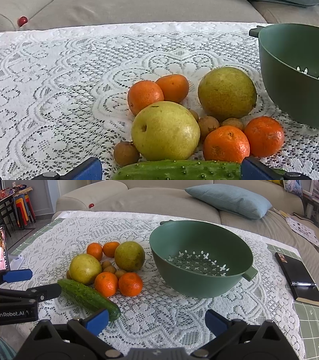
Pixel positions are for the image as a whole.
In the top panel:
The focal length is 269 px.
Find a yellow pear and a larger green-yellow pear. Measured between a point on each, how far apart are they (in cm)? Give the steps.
Yellow pear: pixel (166, 130), depth ≈ 23.3 cm
Larger green-yellow pear: pixel (227, 92), depth ≈ 29.0 cm
Gap across the image ≈ 7.4 cm
Depth gap = 29.0 − 23.3 = 5.7 cm
Straight-line distance = √(gap across the image² + depth gap²) = √(7.4² + 5.7²) = 9.3 cm
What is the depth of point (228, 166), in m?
0.214
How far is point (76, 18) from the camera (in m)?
0.670
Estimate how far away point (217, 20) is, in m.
0.649
